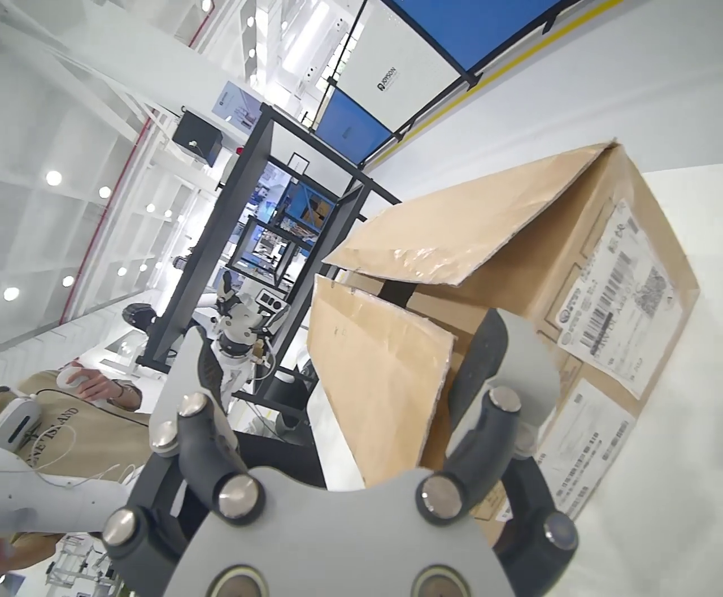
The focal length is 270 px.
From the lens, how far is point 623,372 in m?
0.165

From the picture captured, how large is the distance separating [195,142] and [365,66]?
83.71 inches

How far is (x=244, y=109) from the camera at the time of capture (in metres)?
3.175

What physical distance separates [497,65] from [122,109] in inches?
197.02

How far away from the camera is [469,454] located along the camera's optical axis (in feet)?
0.210

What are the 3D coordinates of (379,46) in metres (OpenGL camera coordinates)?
(0.228, 2.115, -2.201)

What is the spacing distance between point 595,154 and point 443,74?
2.803 metres

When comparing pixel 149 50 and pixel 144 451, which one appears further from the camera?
pixel 149 50

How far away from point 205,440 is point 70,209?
5668mm

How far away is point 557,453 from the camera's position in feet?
0.533

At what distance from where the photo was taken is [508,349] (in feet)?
0.261

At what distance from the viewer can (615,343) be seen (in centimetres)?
15.6

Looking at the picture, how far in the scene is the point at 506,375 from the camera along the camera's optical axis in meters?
0.076

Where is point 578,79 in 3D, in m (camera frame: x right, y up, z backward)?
(1.092, 1.043, -1.190)

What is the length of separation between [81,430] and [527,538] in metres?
0.948

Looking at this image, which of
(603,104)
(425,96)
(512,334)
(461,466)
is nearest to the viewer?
(461,466)

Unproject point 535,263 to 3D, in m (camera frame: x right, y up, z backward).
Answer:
(0.098, 0.017, -0.144)

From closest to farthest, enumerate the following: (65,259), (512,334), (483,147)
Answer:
(512,334) → (483,147) → (65,259)

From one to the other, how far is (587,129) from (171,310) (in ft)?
5.434

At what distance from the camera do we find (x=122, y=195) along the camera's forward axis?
14.185 feet

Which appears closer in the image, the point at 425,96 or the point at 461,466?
the point at 461,466

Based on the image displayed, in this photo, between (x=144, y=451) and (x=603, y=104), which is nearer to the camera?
(x=144, y=451)

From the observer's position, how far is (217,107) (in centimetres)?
312.3
